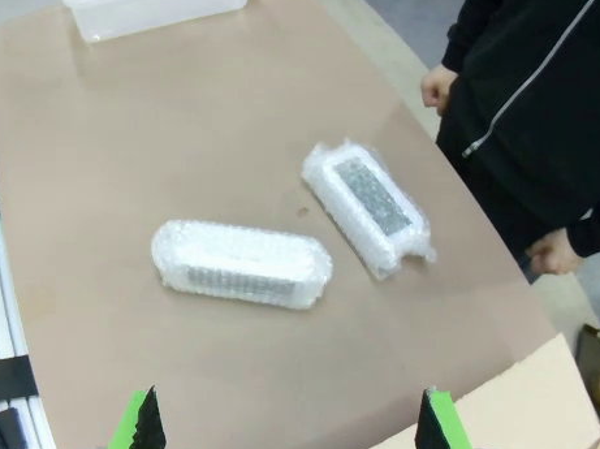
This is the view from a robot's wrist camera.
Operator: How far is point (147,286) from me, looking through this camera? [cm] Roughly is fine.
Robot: Roughly 50 cm.
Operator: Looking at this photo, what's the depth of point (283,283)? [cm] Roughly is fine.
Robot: Roughly 45 cm.
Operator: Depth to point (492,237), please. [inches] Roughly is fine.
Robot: Roughly 24 in.
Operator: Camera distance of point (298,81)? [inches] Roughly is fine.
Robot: Roughly 27 in.
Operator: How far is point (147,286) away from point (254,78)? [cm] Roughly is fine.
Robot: Roughly 36 cm.
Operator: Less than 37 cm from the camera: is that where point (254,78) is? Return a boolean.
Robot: False
